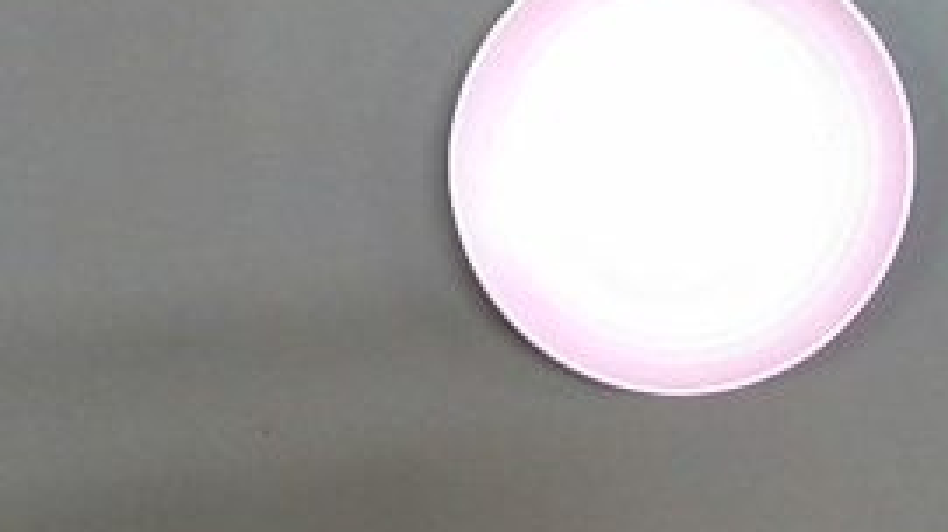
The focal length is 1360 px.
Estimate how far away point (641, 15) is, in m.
0.59
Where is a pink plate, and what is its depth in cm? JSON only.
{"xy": [680, 138], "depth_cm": 59.3}
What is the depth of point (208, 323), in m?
0.62
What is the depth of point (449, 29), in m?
0.60
